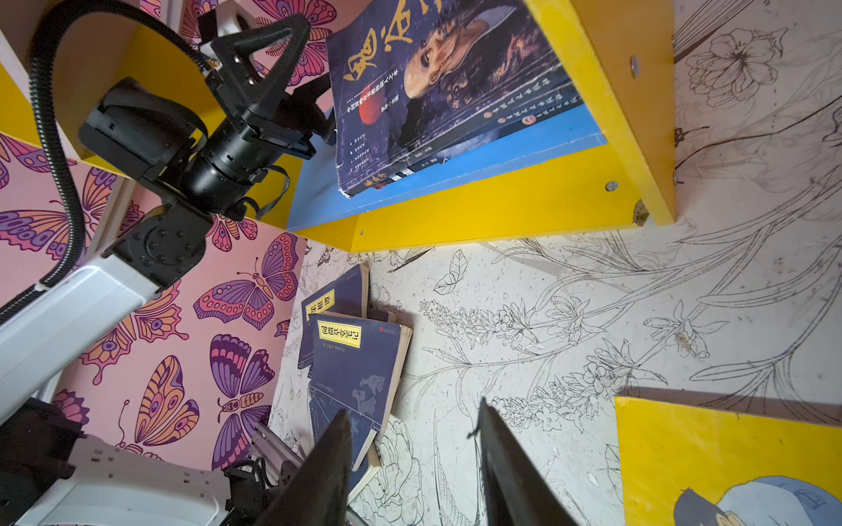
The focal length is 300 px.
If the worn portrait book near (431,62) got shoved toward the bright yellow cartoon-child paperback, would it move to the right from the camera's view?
Yes.
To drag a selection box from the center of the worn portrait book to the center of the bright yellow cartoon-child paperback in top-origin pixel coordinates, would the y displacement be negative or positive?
Positive.
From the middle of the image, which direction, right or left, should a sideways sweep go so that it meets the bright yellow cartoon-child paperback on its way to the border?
Right.
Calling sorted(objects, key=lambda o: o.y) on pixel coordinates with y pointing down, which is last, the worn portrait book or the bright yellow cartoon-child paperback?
The bright yellow cartoon-child paperback.
